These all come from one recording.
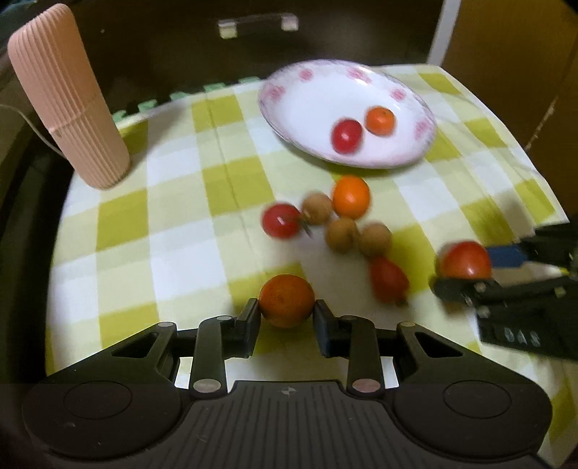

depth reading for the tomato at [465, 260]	15.7 cm
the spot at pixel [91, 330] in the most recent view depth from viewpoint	16.1 cm
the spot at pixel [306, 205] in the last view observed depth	19.7 cm
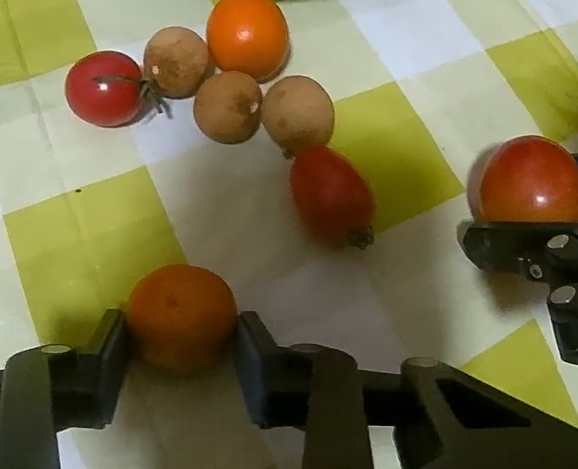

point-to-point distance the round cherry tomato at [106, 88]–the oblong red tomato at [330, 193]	8.4 cm
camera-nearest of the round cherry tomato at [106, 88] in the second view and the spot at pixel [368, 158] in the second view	the round cherry tomato at [106, 88] in the second view
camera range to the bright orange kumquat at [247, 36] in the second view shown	18.6 cm
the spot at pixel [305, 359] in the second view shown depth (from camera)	11.0 cm
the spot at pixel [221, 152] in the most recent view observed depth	19.2 cm
